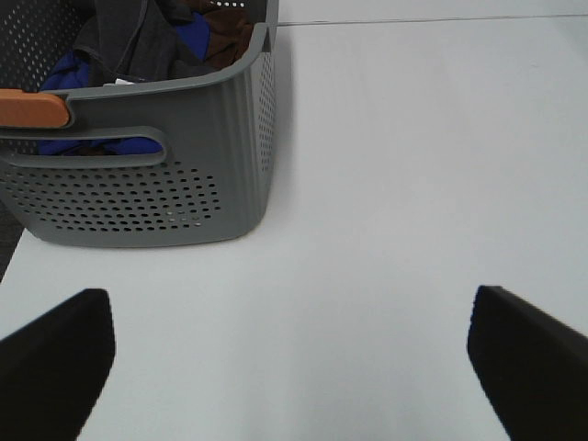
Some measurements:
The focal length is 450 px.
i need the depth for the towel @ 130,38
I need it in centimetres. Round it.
49 centimetres, roughly.
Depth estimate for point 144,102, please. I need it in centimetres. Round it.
Roughly 29 centimetres from the viewpoint.
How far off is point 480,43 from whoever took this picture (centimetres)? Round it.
Depth: 65 centimetres.
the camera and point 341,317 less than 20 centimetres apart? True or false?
False.
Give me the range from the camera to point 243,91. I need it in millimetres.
Roughly 311 millimetres.
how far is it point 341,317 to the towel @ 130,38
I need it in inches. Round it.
roughly 14 inches
